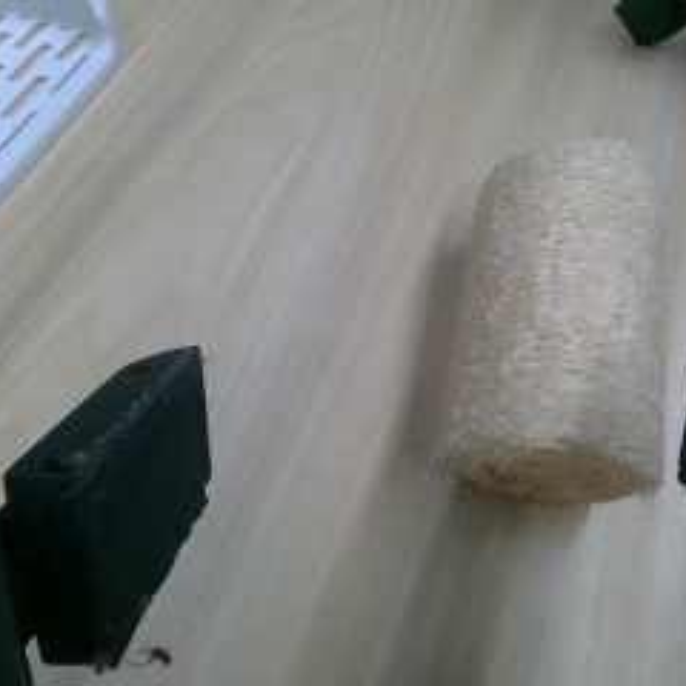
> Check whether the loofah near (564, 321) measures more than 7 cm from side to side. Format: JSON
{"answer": false}
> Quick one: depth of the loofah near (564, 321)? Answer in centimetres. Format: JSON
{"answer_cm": 12.6}
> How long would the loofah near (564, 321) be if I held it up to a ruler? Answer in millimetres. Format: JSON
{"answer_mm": 83}
